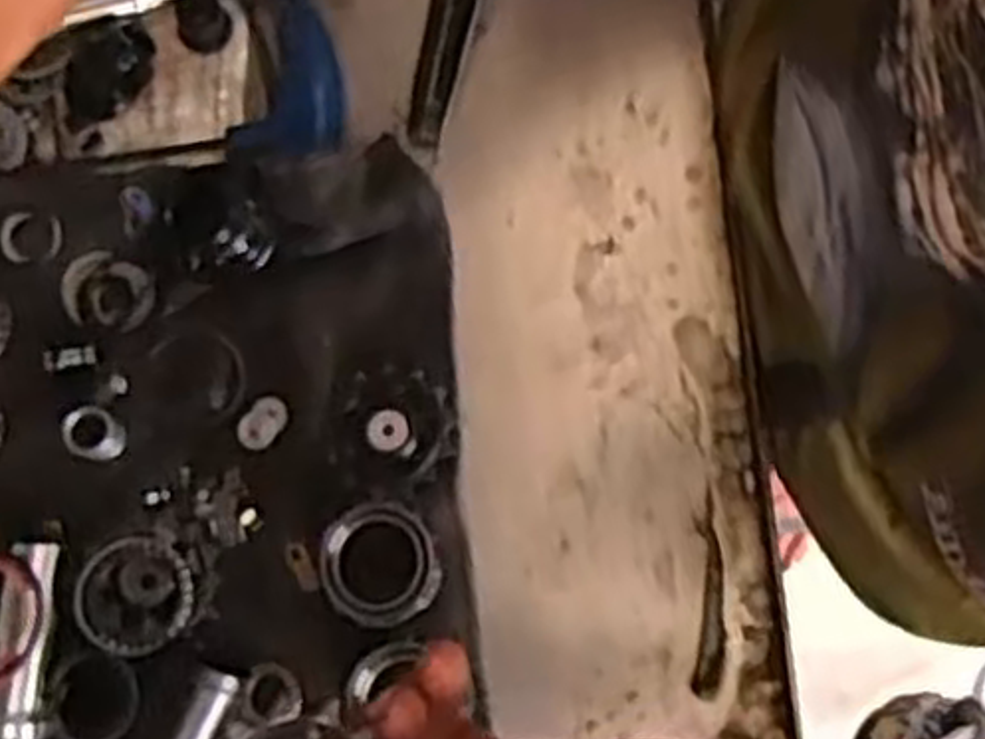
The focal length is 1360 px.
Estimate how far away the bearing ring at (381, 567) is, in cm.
50.2
